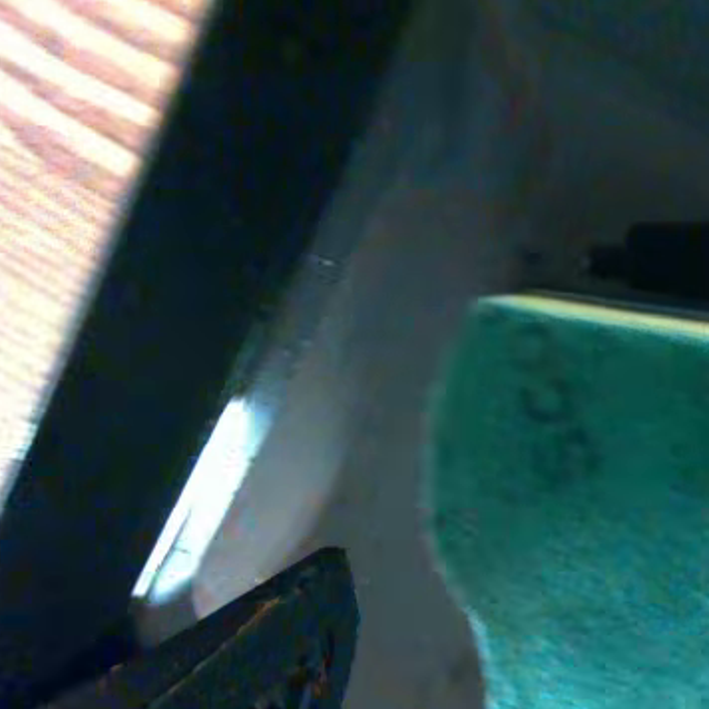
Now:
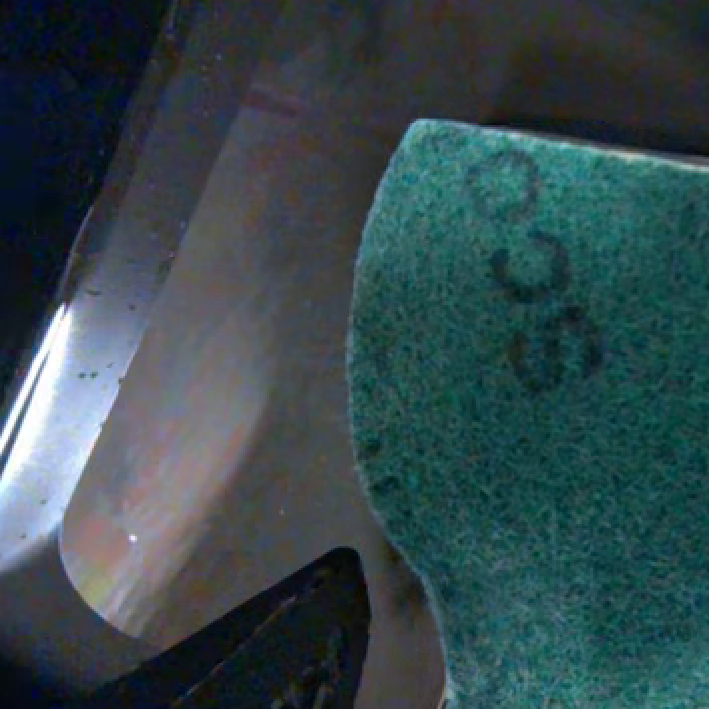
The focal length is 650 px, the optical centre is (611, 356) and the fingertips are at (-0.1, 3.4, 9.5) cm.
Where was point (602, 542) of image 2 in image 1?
[601, 595]
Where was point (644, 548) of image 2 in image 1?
[632, 600]
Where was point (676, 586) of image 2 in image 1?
[656, 629]
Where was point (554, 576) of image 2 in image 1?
[567, 620]
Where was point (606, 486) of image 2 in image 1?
[603, 554]
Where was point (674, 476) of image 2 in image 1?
[652, 548]
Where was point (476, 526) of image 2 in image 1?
[512, 582]
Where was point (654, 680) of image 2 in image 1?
[643, 706]
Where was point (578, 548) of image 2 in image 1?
[584, 599]
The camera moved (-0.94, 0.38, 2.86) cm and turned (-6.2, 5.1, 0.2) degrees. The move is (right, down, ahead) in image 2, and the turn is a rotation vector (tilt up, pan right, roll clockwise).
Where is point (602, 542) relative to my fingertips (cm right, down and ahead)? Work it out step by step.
Same point in image 1: (601, 595)
Lens distortion: small
Without the rotation = (601, 595) rotated by (6.2, -5.1, -0.2) degrees = (545, 519)
Shift in x = 545 - 602 = -57 px
Pixels from centre = 545 - 611 = -66 px
Depth = (focal length * move right - pixels from centre * move ahead) / shift = (650 * (-0.94) - (-66) * 2.86) / (-57) = (-611 - (-188.76)) / (-57) = -422.24 / (-57) = 7.4 cm
Right of the camera = (x - centre x) * depth / focal length = (602 - 611) * 7.4 / 650 = -0.1 cm
Down from the camera = (y - centre y) * depth / focal length = (542 - 356) * 7.4 / 650 = 2.1 cm
From the fingertips = (right, down, depth) - fingertips = (-0.1, 2.1, 7.4) - (-0.1, 3.4, 9.5) = (0.0, -1.3, -2.1) cm
Would closing now pinch that exact spot? no
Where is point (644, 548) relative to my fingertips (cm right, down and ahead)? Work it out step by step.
Same point in image 1: (632, 600)
Lens distortion: small
Without the rotation = (632, 600) rotated by (6.2, -5.1, -0.2) degrees = (575, 523)
Shift in x = 575 - 644 = -69 px
Pixels from centre = 575 - 611 = -36 px
Depth = (focal length * move right - pixels from centre * move ahead) / shift = (650 * (-0.94) - (-36) * 2.86) / (-69) = (-611 - (-102.96)) / (-69) = -508.04 / (-69) = 7.4 cm
Right of the camera = (x - centre x) * depth / focal length = (644 - 611) * 7.4 / 650 = 0.4 cm
Down from the camera = (y - centre y) * depth / focal length = (548 - 356) * 7.4 / 650 = 2.2 cm
From the fingertips = (right, down, depth) - fingertips = (0.4, 2.2, 7.4) - (-0.1, 3.4, 9.5) = (0.5, -1.2, -2.1) cm
Would closing now pinch that exact spot? no
